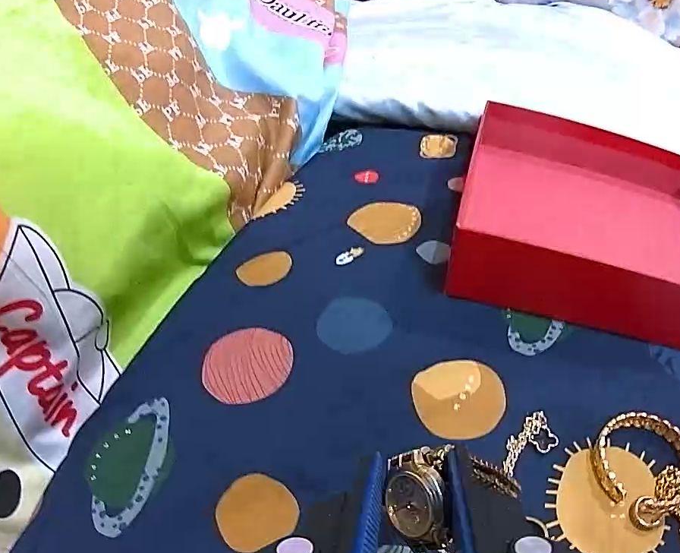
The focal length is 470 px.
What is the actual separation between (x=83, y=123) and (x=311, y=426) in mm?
217

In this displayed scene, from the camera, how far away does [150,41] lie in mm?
321

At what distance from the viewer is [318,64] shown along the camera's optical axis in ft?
1.53

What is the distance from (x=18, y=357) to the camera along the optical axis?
187 mm

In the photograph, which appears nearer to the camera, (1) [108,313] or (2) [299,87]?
(1) [108,313]

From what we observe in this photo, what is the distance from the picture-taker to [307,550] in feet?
0.23

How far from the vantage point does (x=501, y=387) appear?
219 mm

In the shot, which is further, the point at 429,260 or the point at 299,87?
the point at 299,87

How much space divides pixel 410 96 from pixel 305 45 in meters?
0.14

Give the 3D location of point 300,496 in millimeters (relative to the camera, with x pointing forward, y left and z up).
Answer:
(182, 19, -91)

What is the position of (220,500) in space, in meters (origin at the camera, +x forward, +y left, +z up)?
(0.180, 0.054, -0.093)

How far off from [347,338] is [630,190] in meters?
0.34

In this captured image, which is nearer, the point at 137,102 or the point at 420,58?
the point at 137,102

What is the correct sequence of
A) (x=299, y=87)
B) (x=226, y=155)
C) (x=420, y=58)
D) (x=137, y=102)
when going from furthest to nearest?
(x=420, y=58) → (x=299, y=87) → (x=226, y=155) → (x=137, y=102)

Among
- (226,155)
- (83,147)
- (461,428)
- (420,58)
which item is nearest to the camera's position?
(461,428)

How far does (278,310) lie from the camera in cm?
26.9

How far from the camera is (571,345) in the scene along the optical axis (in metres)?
0.24

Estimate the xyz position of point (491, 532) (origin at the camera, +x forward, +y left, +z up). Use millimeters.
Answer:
(73, -27, -47)

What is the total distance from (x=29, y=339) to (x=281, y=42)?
1.359 feet

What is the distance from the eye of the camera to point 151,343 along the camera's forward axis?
254 mm

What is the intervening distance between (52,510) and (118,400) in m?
0.07

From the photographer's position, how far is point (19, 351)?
7.38 inches

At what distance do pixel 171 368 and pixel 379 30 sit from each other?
65.6 centimetres
